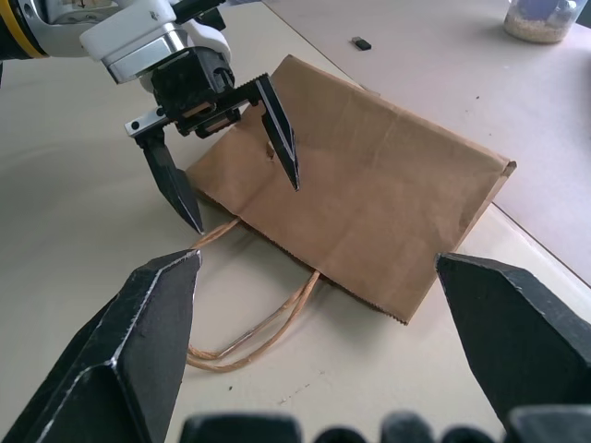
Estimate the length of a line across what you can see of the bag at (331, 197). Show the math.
Physical size ~ 13.8 cm
Opposite edges: (293, 256), (392, 105)
Size in pixels = sqrt((392 - 293)**2 + (256 - 105)**2) = 181 px
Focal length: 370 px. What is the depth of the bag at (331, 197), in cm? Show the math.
Depth = focal length * physical size / size in pixels = 370 * 13.8 / 181 = 28.2 cm
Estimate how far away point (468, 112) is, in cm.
37.4
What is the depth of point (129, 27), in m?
0.190
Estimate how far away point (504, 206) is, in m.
0.296
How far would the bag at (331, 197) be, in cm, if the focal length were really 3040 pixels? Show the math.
Depth = focal length * physical size / size in pixels = 3040 * 13.8 / 181 = 231.8 cm
